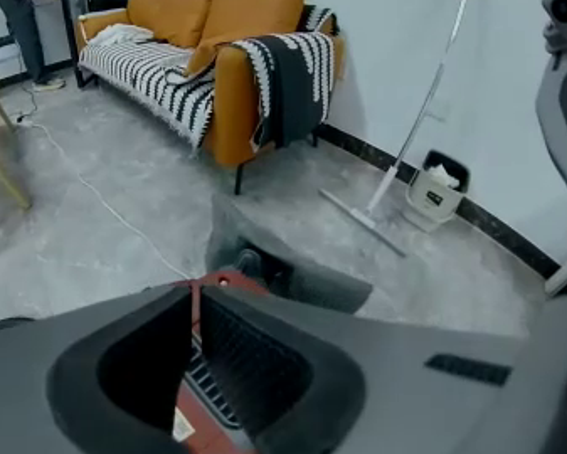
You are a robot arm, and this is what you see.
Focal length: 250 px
Input: Would you say the surface at (121,14) is behind the surface at (81,143), depth-wise, from the camera's view? Return a boolean.
Output: True
Input: Could you check which is nearer to the camera, the surface at (88,61) or the surface at (387,14)?
Output: Of the surface at (88,61) and the surface at (387,14), the lower depth value goes to the surface at (387,14).
Input: From this vantage point, how far off is the surface at (389,120)? No need to be exact.
Output: From the look of it, the surface at (389,120) is 44 in from the camera.
